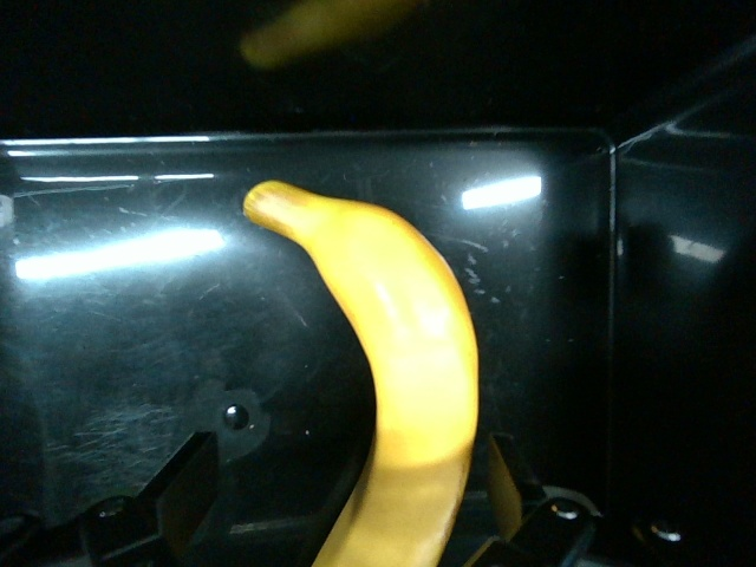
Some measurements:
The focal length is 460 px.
- the long curved yellow banana at (397, 292) lateral side: right
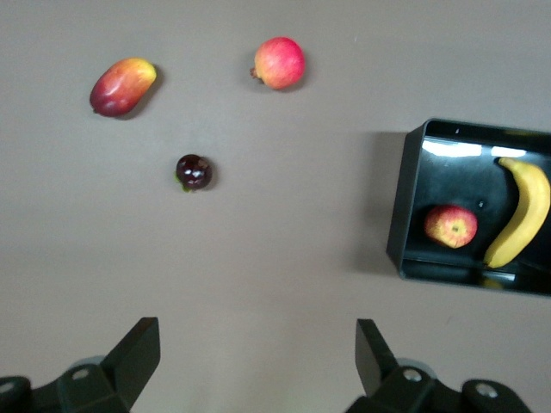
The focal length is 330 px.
- the small dark round fruit at (194, 171) lateral side: left
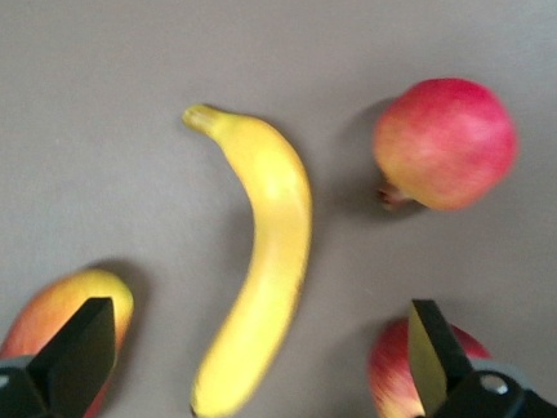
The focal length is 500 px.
- the small red apple at (393, 388) lateral side: right
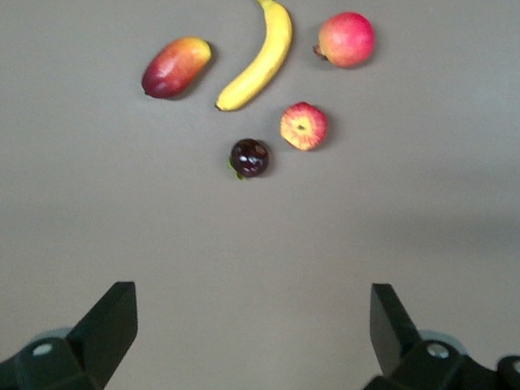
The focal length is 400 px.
- the small red apple at (303, 125) lateral side: right
